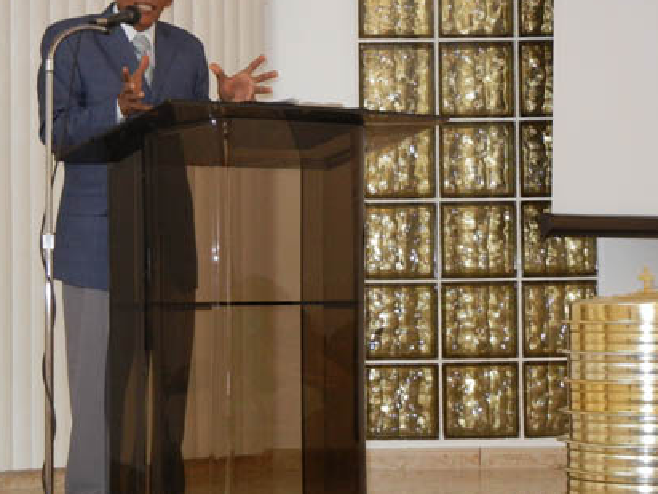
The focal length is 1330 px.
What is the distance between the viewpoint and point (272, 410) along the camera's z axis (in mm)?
2622

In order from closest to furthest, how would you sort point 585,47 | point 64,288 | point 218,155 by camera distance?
point 218,155 → point 64,288 → point 585,47

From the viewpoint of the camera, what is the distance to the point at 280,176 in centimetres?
267

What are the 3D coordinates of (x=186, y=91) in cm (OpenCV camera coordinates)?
(-34, -37, 313)

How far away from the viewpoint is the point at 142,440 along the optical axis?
268 cm

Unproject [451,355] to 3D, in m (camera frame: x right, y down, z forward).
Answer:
(0.50, 0.45, 5.50)

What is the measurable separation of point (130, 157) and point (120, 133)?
3.7 inches

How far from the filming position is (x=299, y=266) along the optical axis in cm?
269

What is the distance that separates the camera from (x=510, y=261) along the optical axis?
5524 mm

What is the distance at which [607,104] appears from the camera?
5.09m

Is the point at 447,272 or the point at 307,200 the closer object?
the point at 307,200

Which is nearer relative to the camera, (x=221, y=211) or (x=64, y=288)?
(x=221, y=211)

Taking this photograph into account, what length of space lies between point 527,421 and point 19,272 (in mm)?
2125

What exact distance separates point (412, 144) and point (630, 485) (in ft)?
13.4

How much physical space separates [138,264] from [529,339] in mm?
3056

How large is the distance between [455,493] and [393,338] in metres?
1.06

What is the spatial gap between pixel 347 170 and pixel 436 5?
9.45ft

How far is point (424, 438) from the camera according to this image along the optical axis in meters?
5.43

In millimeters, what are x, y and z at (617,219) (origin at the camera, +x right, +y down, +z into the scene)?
(1077, -101, 5028)

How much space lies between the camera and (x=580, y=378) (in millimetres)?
1612

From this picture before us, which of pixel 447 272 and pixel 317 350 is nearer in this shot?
pixel 317 350

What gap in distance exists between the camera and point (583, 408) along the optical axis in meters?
1.60

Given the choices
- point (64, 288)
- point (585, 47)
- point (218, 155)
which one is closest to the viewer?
point (218, 155)
